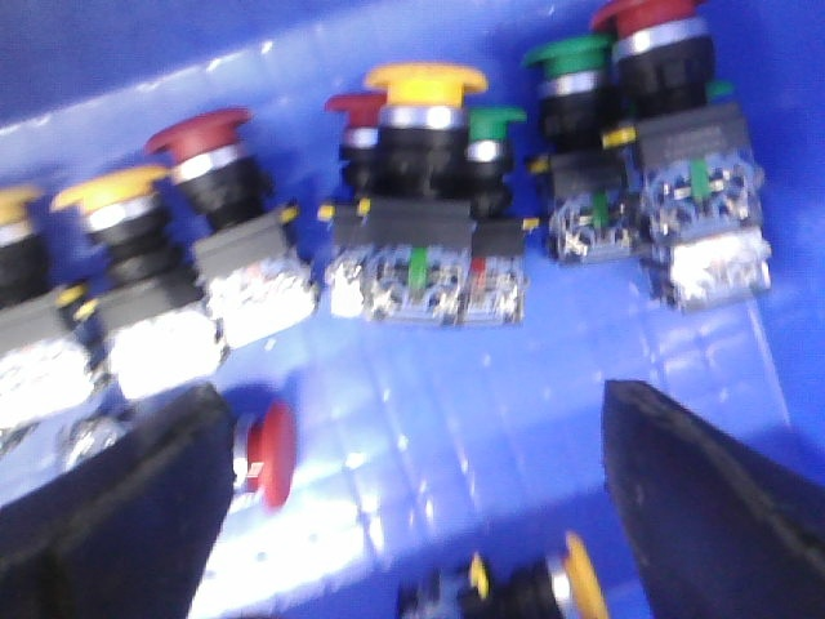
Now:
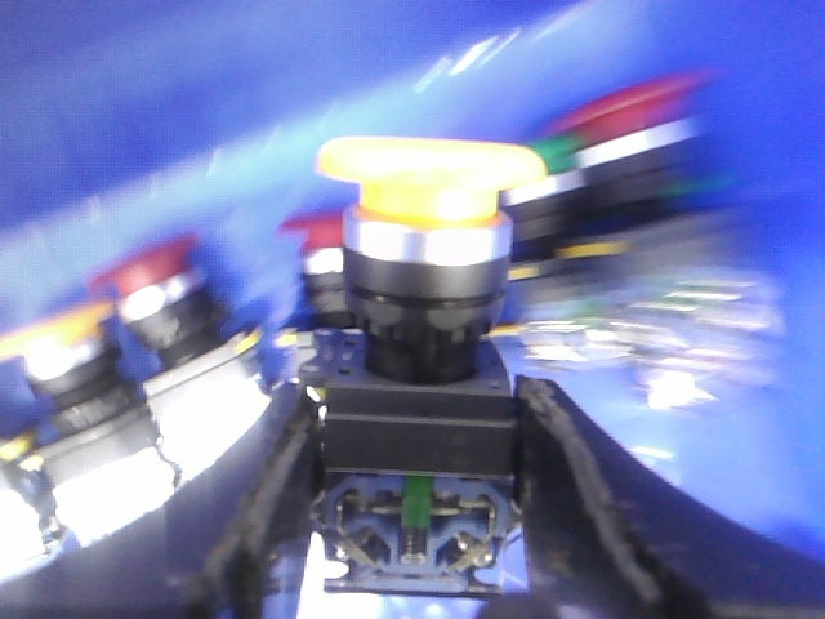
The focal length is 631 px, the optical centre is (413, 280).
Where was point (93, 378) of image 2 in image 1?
[145, 234]
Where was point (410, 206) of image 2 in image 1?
moved
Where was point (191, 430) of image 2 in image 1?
[235, 291]
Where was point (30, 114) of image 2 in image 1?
out of view
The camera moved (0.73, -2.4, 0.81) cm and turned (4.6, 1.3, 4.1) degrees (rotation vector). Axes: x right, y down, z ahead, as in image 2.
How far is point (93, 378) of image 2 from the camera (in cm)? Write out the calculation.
In image 1: (145, 234)
Lens distortion: small
Corrected for the turn = (145, 234) rotated by (-4.6, -1.3, -4.1) degrees = (128, 304)
Shift in y = 304 - 378 = -74 px
Pixels from centre = 304 - 280 = 24 px
Depth = (focal length × move down - pixels from centre × move ahead) / shift = (631 × (-2.4) - 24 × 0.81) / (-74) = (-1514.4 - 19.44) / (-74) = -1533.84 / (-74) = 20.7 cm
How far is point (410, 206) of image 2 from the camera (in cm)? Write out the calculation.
In image 1: it moved, so can't triangulate
Depth ≈ 9.6 cm
